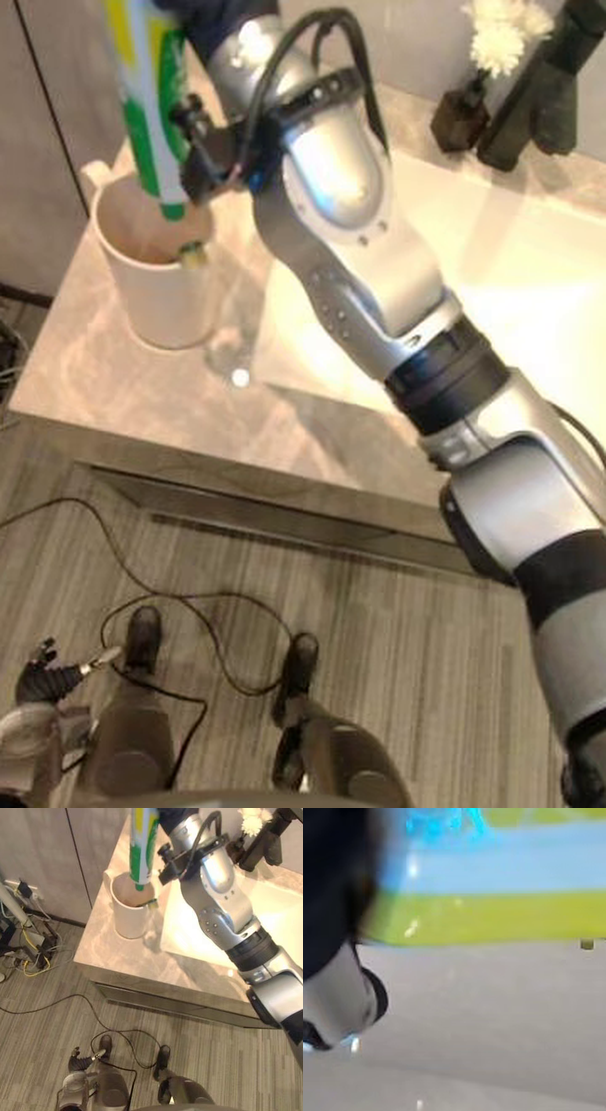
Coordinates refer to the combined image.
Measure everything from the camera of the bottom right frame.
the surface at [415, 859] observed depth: 3.3 in
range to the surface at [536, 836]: 3.1 in
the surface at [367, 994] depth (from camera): 4.6 in
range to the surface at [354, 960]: 4.0 in
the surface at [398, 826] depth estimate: 3.2 in
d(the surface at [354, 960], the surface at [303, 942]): 0.8 in
